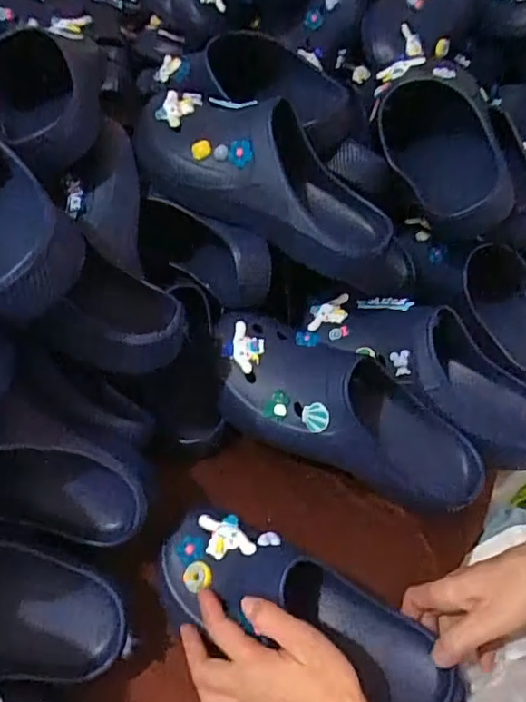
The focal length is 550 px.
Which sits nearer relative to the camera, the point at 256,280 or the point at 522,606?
the point at 522,606

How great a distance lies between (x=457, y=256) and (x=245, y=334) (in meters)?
0.28

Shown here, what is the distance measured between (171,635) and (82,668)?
0.08m

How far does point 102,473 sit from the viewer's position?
471mm

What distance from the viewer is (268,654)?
385 millimetres

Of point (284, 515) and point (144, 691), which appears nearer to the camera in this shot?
point (144, 691)

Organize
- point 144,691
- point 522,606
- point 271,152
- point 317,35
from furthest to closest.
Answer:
point 317,35, point 271,152, point 144,691, point 522,606

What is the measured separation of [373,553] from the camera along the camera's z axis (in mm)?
549

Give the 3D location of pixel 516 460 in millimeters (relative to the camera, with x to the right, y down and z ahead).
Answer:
(260, 113, 571)

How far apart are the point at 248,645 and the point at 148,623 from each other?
0.14m

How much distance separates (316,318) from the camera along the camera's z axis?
0.65 meters

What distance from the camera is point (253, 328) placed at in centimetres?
56.9

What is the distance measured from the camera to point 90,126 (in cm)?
57.3

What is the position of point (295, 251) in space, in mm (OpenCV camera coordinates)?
(32, -100, 556)

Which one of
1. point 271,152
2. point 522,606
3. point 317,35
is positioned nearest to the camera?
point 522,606

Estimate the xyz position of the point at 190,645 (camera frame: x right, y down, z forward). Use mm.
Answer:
(-57, 231, 430)

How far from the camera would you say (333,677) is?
1.205 ft

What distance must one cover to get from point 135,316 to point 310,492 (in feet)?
0.83

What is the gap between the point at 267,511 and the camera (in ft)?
1.83

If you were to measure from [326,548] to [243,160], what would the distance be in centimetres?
39.3

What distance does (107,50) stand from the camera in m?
0.88

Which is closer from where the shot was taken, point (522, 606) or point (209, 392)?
point (522, 606)

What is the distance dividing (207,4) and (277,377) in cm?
62.3
